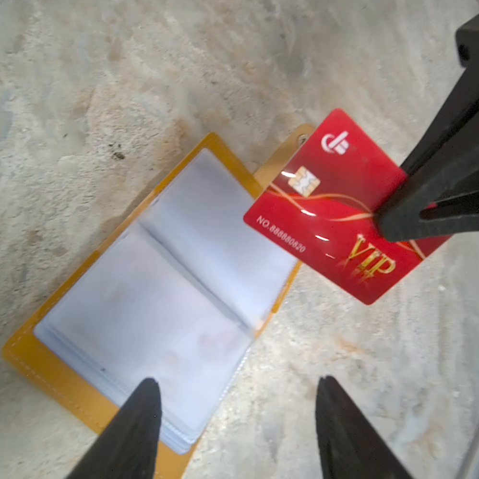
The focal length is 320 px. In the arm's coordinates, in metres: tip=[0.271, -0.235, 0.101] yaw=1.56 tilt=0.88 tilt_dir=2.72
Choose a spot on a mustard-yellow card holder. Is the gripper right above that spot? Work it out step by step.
Mustard-yellow card holder: pixel (26, 356)
Spot straight below the gripper: (161, 365)
Gap right in the image ≈ -0.062 m
Gap up in the image ≈ 0.006 m
Image right, in the arm's axes = (cos(yaw), sin(yaw)) = (cos(1.56), sin(1.56)) = (0.011, 1.000)
Image up, in the arm's axes = (-sin(yaw), cos(yaw)) = (-1.000, 0.011)
Move = gap right * image right + gap up * image up = -0.062 * (0.011, 1.000) + 0.006 * (-1.000, 0.011) = (-0.007, -0.062) m
New position = tip + move = (0.271, -0.235) + (-0.007, -0.062) = (0.264, -0.297) m
Length of the move = sqrt((-0.007)^2 + (-0.062)^2) = 0.062 m
Lined up (within 0.02 m)? 0.062 >= 0.02, so no
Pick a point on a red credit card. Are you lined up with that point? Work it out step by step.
Red credit card: pixel (327, 202)
Spot straight below the gripper: (161, 365)
Gap right in the image ≈ 0.042 m
Gap up in the image ≈ 0.062 m
Image right, in the arm's axes = (cos(yaw), sin(yaw)) = (cos(1.56), sin(1.56)) = (0.011, 1.000)
Image up, in the arm's axes = (-sin(yaw), cos(yaw)) = (-1.000, 0.011)
Move = gap right * image right + gap up * image up = 0.042 * (0.011, 1.000) + 0.062 * (-1.000, 0.011) = (-0.062, 0.043) m
New position = tip + move = (0.271, -0.235) + (-0.062, 0.043) = (0.209, -0.192) m
Length of the move = sqrt((-0.062)^2 + 0.043^2) = 0.075 m
Lined up (within 0.02 m)? 0.075 >= 0.02, so no
